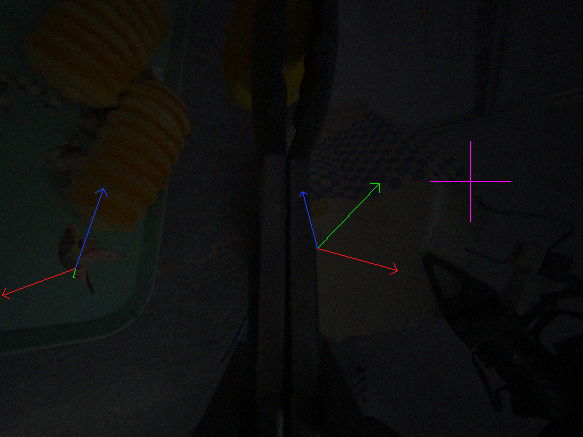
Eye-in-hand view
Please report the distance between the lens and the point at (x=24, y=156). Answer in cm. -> 17 cm
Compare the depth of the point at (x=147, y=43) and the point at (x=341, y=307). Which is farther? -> The point at (x=341, y=307)
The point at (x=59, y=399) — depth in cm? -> 19 cm
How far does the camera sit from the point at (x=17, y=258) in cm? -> 17 cm
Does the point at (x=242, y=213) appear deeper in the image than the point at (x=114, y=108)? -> Yes
